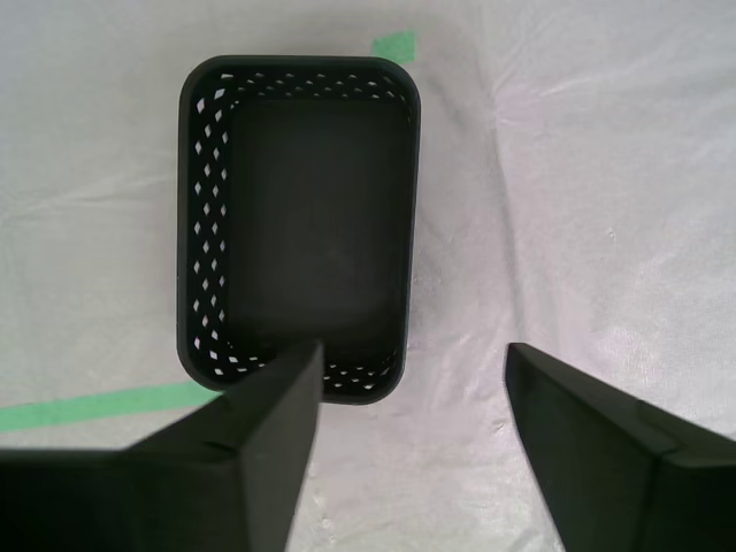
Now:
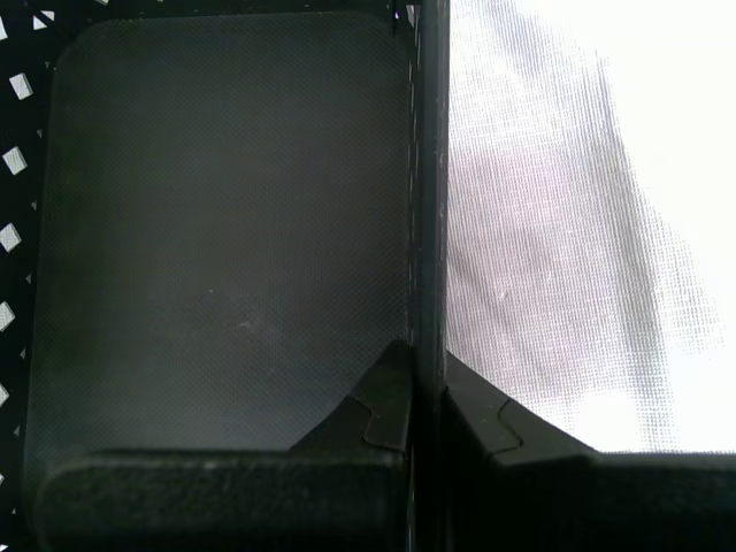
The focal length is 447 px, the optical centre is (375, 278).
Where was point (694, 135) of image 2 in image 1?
[537, 163]
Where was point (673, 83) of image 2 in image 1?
[528, 138]
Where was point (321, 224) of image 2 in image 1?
[366, 210]
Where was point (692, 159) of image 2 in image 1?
[536, 174]
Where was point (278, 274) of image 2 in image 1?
[348, 234]
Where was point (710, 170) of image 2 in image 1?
[543, 180]
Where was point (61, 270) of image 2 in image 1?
[242, 236]
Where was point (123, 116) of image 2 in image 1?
[265, 158]
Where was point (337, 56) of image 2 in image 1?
[370, 126]
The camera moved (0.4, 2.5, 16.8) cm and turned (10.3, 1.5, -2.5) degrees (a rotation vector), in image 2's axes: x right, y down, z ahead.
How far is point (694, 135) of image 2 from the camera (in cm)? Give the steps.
Match in image 1: (537, 163)
Lens distortion: small
With the camera's turn undone = (537, 163) rotated by (-10.3, -1.5, 2.5) degrees = (523, 253)
Parallax in x = 523 − 694 = -171 px
Pixels from centre = 523 − 375 = 148 px
Depth = (focal length × move right − pixels from centre × move ahead) / parallax = (447 × 0.4 − 148 × 16.8) / (-171) = (178.8 − 2486.4) / (-171) = -2307.6 / (-171) = 13.5 cm
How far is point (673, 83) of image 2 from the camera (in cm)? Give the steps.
Match in image 1: (528, 138)
Lens distortion: small
With the camera's turn undone = (528, 138) rotated by (-10.3, -1.5, 2.5) degrees = (514, 229)
Parallax in x = 514 − 673 = -159 px
Pixels from centre = 514 − 375 = 139 px
Depth = (focal length × move right − pixels from centre × move ahead) / parallax = (447 × 0.4 − 139 × 16.8) / (-159) = (178.8 − 2335.2) / (-159) = -2156.4 / (-159) = 13.6 cm
